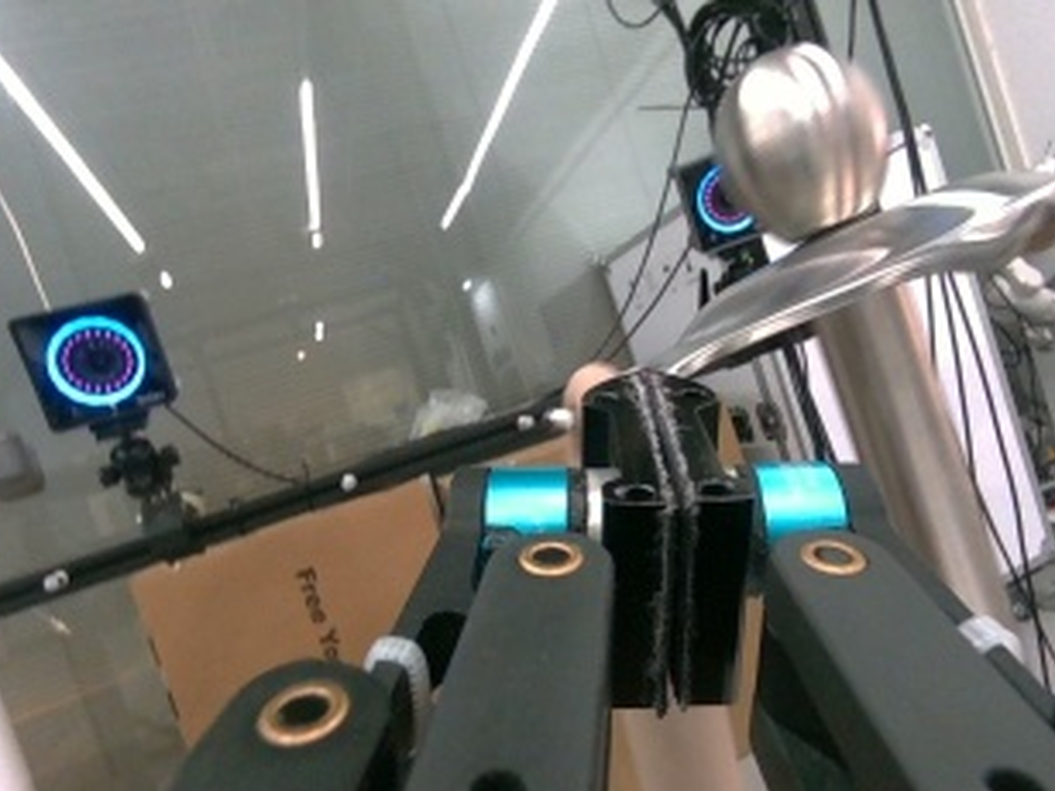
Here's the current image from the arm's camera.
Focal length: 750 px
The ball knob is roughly 1.2 inches across.
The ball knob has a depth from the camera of 5.4 inches.
